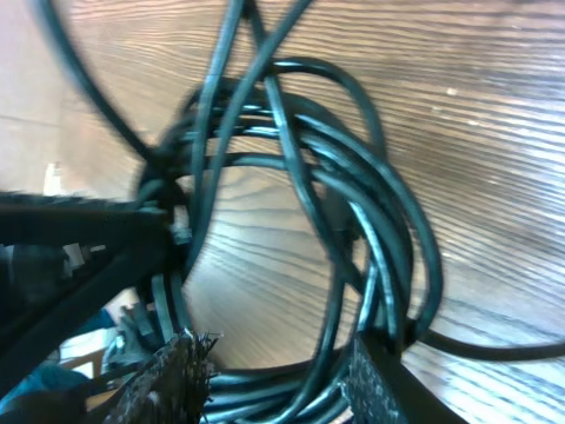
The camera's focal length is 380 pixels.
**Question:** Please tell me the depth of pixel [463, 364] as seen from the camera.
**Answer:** Approximately 18.5 cm

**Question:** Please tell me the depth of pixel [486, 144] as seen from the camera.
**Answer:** Approximately 17.6 cm

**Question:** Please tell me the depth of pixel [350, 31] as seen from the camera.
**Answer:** Approximately 23.0 cm

